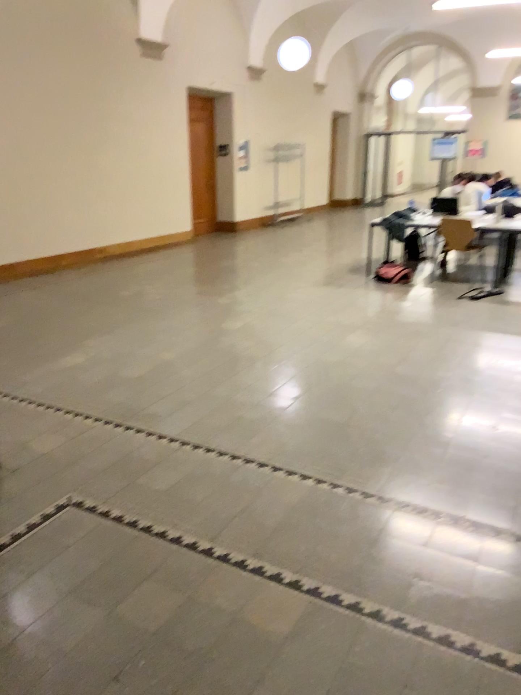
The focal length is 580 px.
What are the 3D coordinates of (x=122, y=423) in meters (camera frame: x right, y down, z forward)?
(-0.84, 0.51, 3.54)

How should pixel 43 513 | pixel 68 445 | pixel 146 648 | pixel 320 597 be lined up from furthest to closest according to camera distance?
pixel 68 445, pixel 43 513, pixel 320 597, pixel 146 648

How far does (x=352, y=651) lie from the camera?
1.91m

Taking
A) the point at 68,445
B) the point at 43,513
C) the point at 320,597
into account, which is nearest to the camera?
the point at 320,597

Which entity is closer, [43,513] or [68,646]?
[68,646]

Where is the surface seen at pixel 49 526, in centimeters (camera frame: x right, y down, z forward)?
(-93, 82, 254)

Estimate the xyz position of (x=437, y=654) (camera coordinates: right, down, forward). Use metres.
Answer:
(0.58, 1.03, 1.89)

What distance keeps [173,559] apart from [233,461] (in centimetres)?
83

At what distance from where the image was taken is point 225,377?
14.0 ft

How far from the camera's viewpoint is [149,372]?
4379 millimetres

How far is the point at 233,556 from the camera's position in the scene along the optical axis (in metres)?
2.35

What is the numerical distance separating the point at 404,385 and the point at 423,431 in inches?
29.1

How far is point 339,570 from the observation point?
89.7 inches

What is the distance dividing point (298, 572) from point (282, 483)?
0.67 meters

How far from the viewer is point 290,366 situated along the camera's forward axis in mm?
4508

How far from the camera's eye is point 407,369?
448 centimetres

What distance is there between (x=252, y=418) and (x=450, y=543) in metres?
1.50

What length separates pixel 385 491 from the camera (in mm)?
2840

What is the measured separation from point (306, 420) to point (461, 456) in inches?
36.7

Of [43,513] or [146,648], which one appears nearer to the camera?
[146,648]

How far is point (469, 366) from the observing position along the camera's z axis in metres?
4.52

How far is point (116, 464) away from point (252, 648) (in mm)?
1414

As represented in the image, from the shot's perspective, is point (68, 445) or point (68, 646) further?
point (68, 445)
